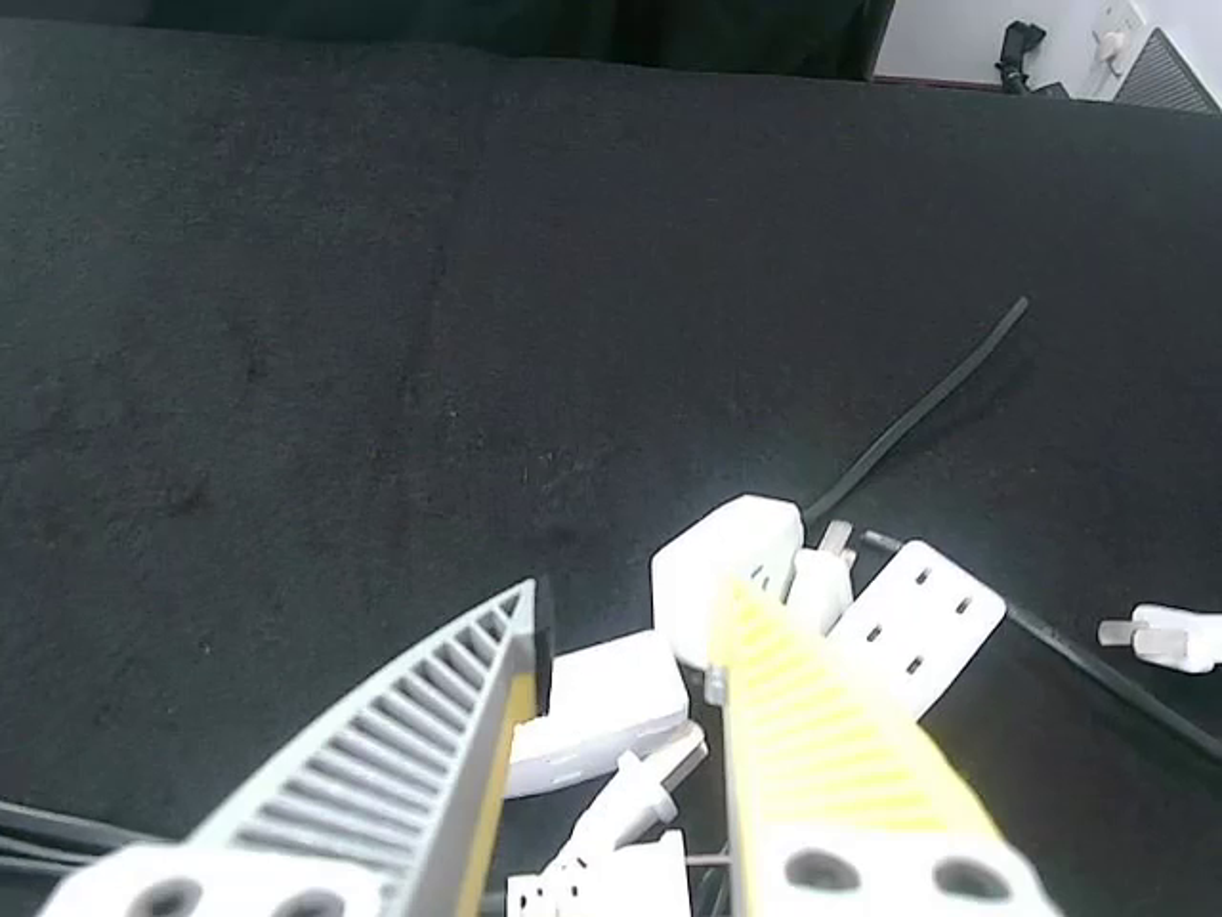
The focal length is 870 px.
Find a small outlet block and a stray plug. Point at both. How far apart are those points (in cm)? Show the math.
Small outlet block: at (596, 705), depth: about 19.7 cm
Stray plug: at (640, 780), depth: about 19.7 cm
Difference across the image: about 1.9 cm
Depth difference = 19.7 - 19.7 = 0.0 cm
Total distance = sqrt(difference across the image^2 + depth difference^2) = sqrt(1.9^2 + 0.0^2) = 1.9 cm
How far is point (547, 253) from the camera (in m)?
0.328
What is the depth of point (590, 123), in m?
0.379
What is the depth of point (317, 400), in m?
0.280
